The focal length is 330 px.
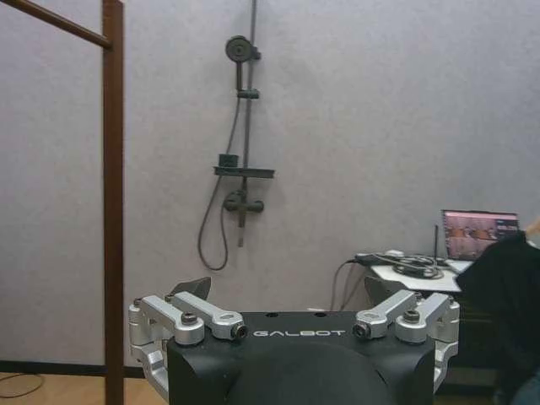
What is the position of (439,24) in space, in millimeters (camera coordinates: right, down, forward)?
(792, -867, 1575)

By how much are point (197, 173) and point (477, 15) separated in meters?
1.53

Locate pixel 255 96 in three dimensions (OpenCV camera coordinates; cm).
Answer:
(-8.1, -51.3, 155.0)

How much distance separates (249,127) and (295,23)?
539mm

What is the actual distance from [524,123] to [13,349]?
2.84 metres

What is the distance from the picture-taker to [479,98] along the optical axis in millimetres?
1609

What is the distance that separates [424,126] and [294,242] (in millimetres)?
859

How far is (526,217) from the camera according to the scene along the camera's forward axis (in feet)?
5.46

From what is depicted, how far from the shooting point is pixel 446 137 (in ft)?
5.34

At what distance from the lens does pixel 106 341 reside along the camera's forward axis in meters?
0.87

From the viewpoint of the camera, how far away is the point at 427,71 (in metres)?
1.60

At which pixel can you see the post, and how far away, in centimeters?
[112,203], 84.6 centimeters

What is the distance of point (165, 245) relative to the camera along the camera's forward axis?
167.8 centimetres

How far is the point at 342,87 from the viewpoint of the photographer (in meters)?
1.60

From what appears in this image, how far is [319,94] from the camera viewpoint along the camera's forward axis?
160.8 cm
